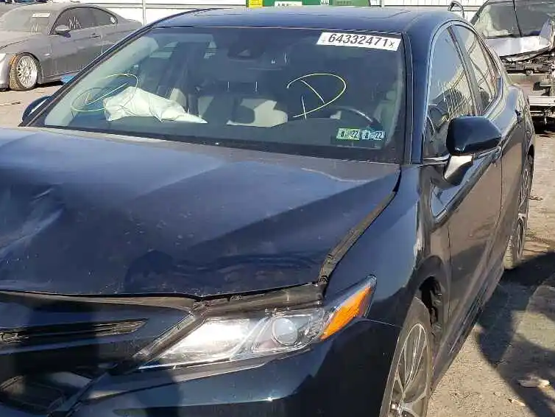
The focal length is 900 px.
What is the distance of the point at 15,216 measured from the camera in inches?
105

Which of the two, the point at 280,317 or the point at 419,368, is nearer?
the point at 280,317

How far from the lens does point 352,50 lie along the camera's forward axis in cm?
396

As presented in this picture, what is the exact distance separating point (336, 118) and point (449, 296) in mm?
860

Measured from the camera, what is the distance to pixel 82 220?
2584 mm

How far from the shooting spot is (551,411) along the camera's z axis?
13.0 ft

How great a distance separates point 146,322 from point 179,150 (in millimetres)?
1217

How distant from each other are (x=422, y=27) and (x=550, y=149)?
7.25m

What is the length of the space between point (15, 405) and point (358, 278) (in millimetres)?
1002

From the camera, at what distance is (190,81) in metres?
4.08

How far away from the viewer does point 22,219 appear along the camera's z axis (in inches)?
104

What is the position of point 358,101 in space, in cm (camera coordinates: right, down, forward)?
(33, -44, 372)

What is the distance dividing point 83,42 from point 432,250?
1404 cm

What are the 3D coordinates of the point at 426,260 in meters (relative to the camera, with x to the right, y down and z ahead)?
(0.49, 0.17, 3.00)

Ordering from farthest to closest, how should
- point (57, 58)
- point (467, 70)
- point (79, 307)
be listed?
point (57, 58) > point (467, 70) > point (79, 307)

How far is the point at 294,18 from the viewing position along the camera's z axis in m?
4.29

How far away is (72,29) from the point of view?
16159mm

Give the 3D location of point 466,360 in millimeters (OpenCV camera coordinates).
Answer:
(941, 761, 4494)

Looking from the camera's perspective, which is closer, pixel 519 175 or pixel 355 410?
pixel 355 410

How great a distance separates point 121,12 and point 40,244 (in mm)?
24413

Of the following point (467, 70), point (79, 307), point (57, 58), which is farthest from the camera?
point (57, 58)

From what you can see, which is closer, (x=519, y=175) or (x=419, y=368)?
(x=419, y=368)

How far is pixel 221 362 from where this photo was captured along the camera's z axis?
2.28m
